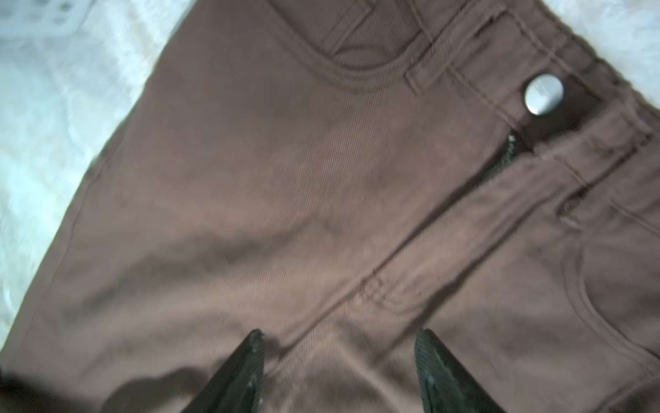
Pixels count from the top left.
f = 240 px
What's the camera's distance to the spot at pixel (451, 91) (cm)? Tell me briefly. Estimated at 13.8 cm.
What's the distance from my viewpoint to the spot at pixel (392, 248) (cm)? Tell me briefly. About 17.0 cm.
Give me the depth of the spot at pixel (79, 144). Give it in cm. Answer in a sentence. It's 20.6 cm away.
For this photo, is the spot at pixel (292, 341) or the spot at pixel (230, 67) closer to the camera? Answer in a sentence. The nearer one is the spot at pixel (230, 67).
Need the farther of the spot at pixel (585, 360) and the spot at pixel (70, 93) from the camera. Answer in a sentence. The spot at pixel (70, 93) is the more distant one.
Not the pixel distance, the real one: how far is the spot at pixel (230, 67) from the spot at pixel (292, 341) (cm)? Tell me briefly. Close to 20.4 cm.
